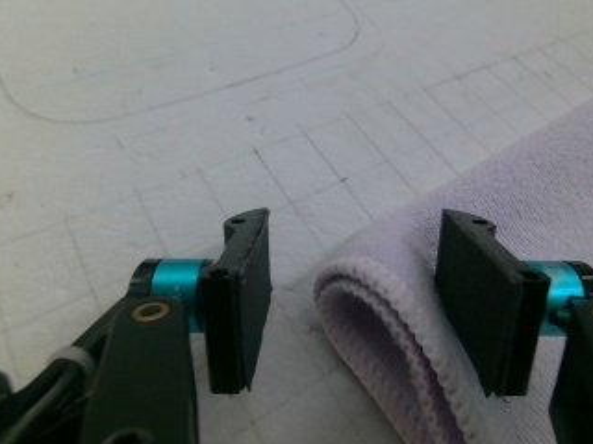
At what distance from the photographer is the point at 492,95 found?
16.8cm

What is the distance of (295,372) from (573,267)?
0.214 ft

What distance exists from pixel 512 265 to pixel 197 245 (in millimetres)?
80

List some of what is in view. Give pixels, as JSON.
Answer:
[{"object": "towel", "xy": [367, 313]}]

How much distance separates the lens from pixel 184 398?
51 millimetres

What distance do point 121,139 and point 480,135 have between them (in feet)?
0.43

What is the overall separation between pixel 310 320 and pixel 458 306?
0.04m

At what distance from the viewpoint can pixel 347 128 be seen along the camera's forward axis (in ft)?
0.48

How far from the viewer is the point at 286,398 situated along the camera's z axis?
0.10m

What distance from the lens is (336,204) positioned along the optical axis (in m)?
0.13

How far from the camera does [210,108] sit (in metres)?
0.14

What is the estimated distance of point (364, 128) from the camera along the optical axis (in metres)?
0.15

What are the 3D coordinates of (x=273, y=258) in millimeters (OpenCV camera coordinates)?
(-6, 10, 115)

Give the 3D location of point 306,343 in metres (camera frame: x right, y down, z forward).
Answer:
(0.003, 0.031, 0.103)

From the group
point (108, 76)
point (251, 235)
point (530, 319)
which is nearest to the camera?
point (530, 319)

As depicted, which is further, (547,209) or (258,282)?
(547,209)

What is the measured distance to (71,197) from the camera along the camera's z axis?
0.389 ft

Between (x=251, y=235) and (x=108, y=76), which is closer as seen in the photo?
(x=251, y=235)
